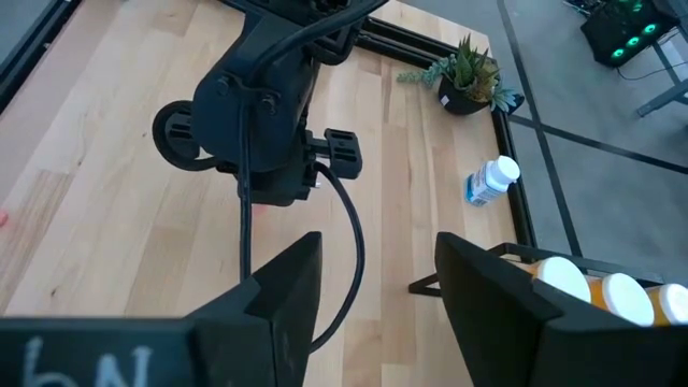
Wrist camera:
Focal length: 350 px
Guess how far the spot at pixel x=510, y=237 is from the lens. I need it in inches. roughly 22.2 in
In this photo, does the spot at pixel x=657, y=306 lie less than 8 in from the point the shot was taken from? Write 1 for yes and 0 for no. 0
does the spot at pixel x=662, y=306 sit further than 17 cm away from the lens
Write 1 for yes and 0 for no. 1
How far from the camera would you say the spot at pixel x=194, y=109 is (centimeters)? roughly 19.7 cm
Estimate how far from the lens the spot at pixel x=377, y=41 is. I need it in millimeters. roughly 662 mm
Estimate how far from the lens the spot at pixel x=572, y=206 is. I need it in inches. roughly 79.2 in
